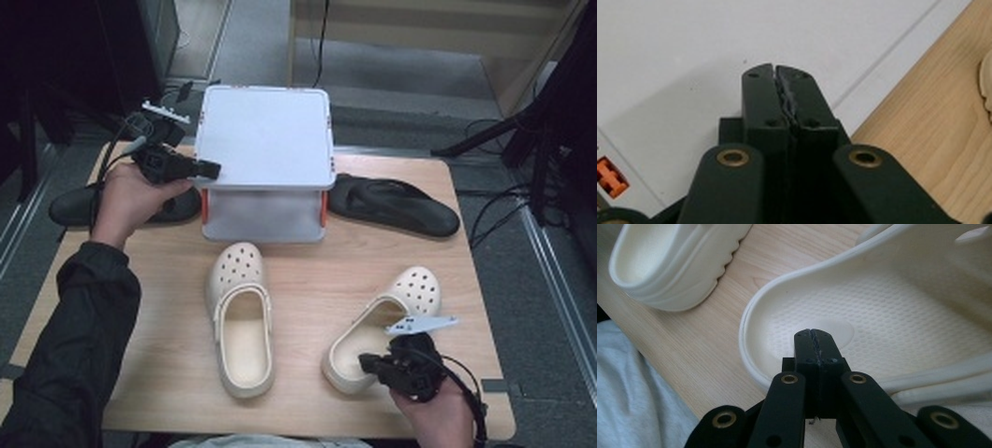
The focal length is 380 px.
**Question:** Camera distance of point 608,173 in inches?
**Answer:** roughly 3.4 inches

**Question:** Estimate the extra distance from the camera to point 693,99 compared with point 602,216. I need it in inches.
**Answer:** roughly 1.9 inches

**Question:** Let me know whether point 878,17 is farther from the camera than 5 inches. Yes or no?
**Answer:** yes

